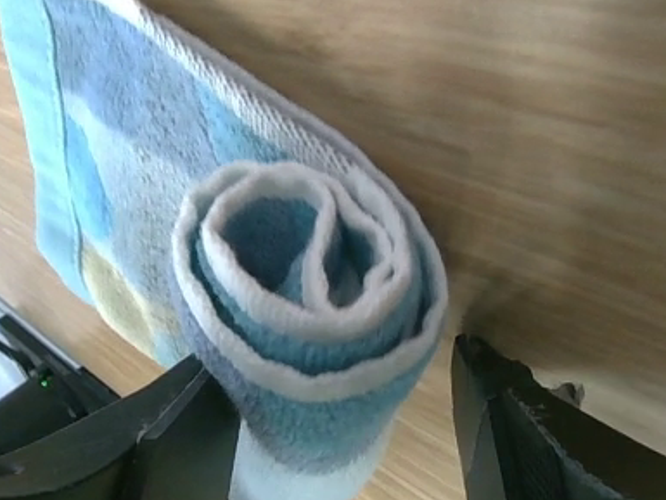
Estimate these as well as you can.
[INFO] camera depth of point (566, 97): 97mm
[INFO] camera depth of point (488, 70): 104mm
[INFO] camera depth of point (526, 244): 119mm
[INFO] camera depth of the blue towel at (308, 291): 113mm
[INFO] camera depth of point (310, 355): 111mm
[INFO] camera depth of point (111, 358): 399mm
